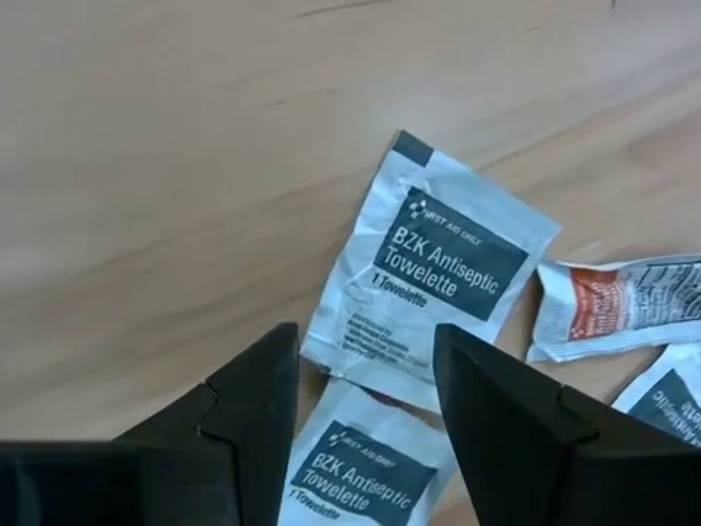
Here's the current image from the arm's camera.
Is 0.06 m more than the distance from the fingertips to the alcohol pad packet at (373, 462)?
Yep.
